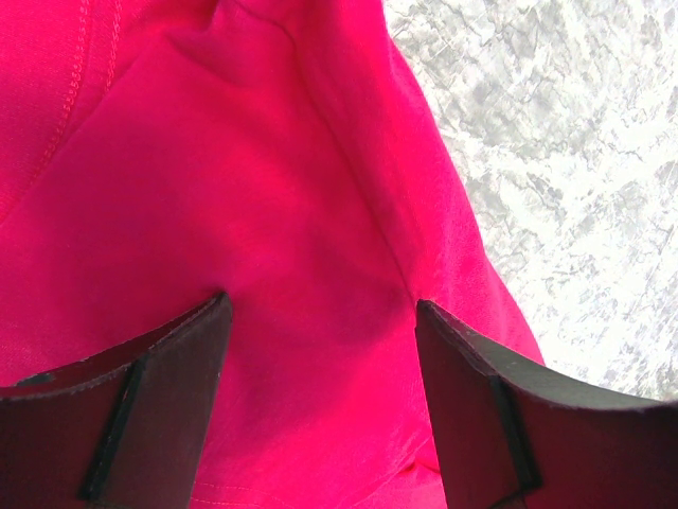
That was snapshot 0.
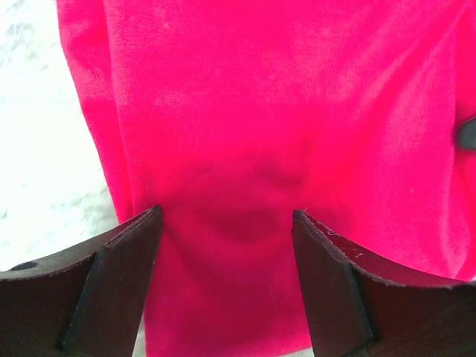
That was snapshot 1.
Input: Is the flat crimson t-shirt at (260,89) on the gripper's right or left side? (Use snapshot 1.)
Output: Hmm, right.
